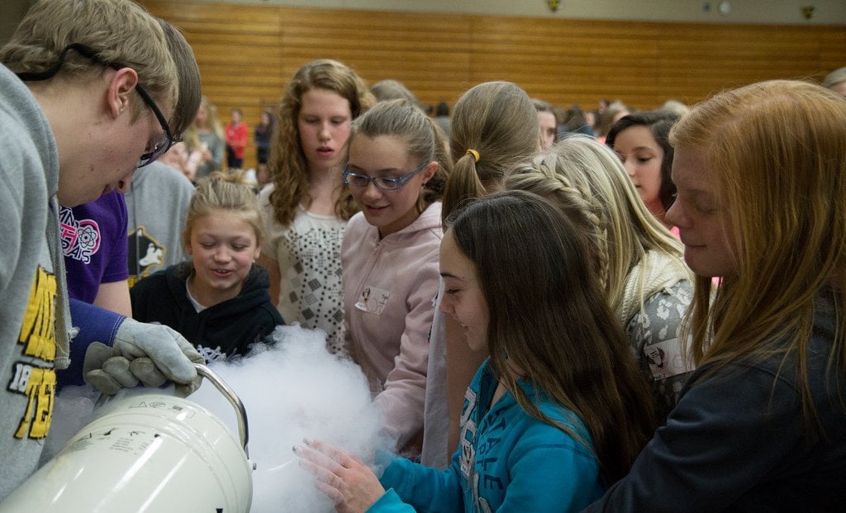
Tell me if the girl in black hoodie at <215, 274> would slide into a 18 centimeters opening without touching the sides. nope
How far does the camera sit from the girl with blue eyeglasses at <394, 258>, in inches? approximately 101 inches
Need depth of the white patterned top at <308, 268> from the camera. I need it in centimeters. approximately 301 centimeters
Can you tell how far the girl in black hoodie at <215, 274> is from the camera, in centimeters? approximately 279 centimeters
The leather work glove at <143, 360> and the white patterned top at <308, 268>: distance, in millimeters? approximately 1122 millimeters
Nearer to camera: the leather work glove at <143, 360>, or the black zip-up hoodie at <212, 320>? the leather work glove
